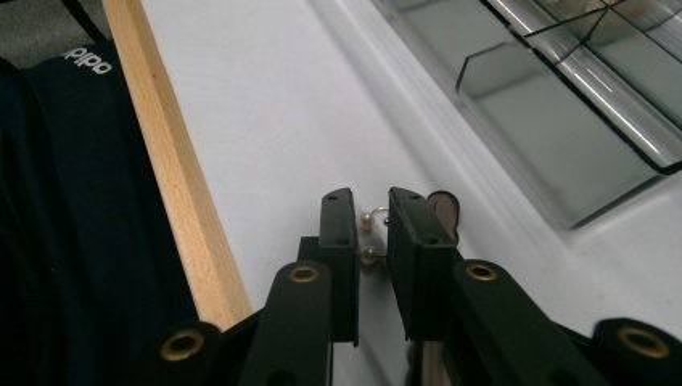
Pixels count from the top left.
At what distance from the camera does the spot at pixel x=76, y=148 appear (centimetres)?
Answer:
21.6 cm
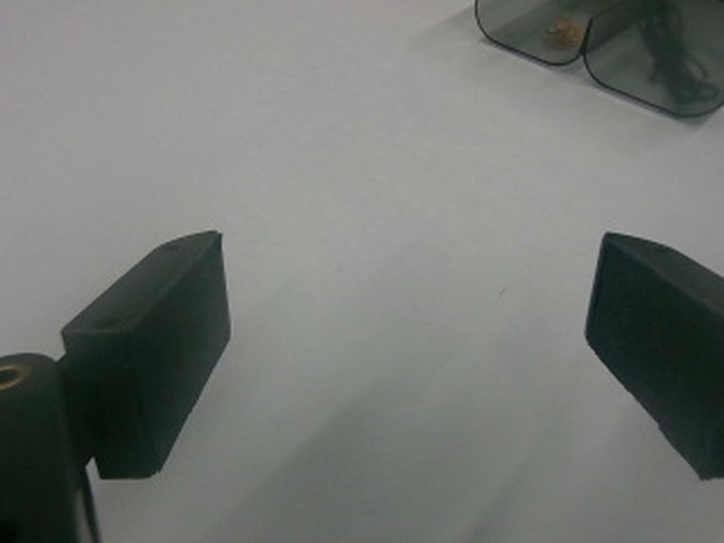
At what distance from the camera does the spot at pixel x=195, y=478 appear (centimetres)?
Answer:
11.6 cm
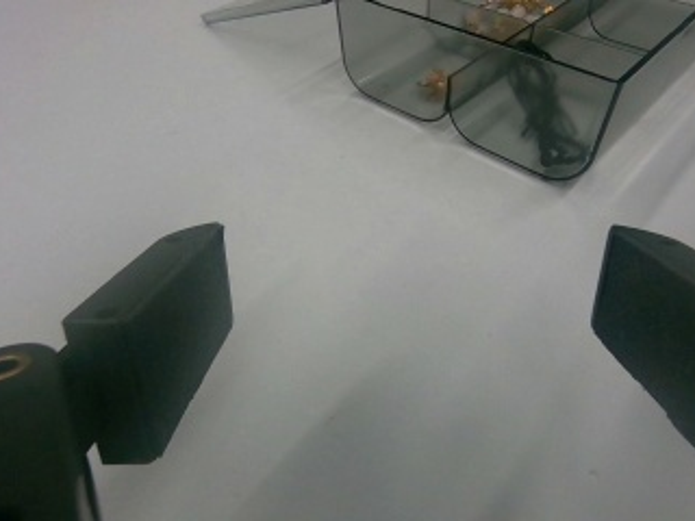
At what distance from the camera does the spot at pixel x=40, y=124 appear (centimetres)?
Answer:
23.2 cm
